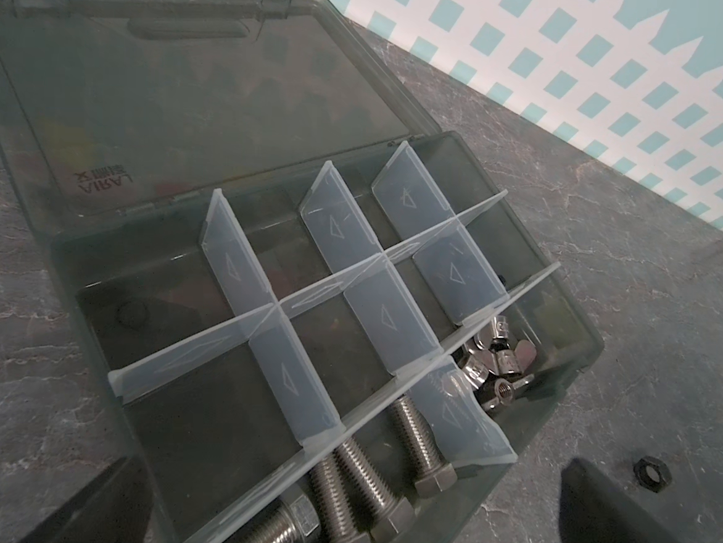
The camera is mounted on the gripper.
Q: Lateral offset direction of the open box near (553, 396) relative to the TCP: left or right?
A: Right.
Q: Would the open box near (553, 396) remain out ahead of the end effector after it moves 25 cm forward?
A: nope
